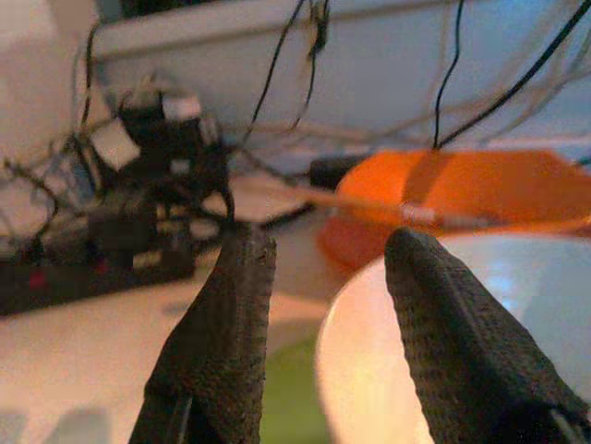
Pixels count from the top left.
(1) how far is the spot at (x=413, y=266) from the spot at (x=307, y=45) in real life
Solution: 0.475 metres
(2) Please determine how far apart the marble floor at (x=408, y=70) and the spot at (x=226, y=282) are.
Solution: marble floor not visible
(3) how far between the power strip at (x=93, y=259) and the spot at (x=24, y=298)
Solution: 0.072 metres
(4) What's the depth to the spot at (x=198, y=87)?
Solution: 0.578 metres
